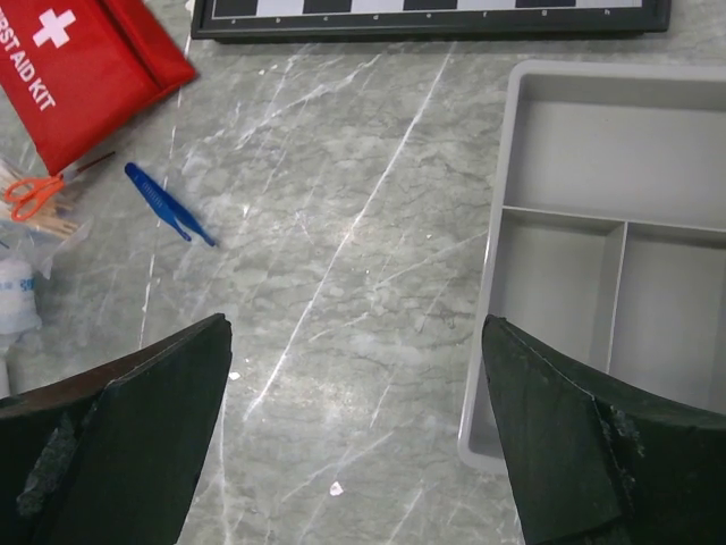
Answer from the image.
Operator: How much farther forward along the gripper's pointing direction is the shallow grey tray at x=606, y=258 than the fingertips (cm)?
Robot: 9.4cm
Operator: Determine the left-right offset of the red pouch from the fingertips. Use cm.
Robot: 21.5cm left
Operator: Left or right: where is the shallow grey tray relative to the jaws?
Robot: right
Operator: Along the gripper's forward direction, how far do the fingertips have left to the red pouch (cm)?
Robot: 25.3cm
